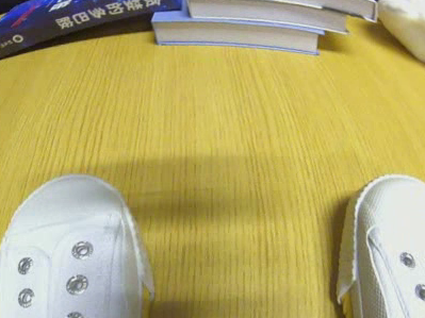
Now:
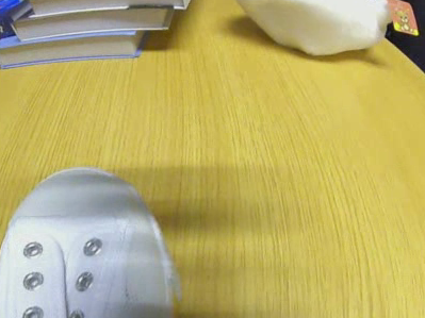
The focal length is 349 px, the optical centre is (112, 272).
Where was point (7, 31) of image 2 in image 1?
[168, 4]
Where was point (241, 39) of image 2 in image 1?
[392, 51]
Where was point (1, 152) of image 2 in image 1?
[236, 137]
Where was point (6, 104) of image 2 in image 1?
[201, 84]
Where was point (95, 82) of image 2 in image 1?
[295, 74]
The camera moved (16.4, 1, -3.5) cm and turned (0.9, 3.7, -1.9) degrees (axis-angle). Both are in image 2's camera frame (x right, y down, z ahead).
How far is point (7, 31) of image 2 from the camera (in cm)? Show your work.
In image 1: (168, 4)
Lens distortion: too large to triangulate
Estimated depth: about 28.5 cm
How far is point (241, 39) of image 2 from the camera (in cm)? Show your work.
In image 1: (392, 51)
Lens distortion: too large to triangulate
Estimated depth: about 26.8 cm
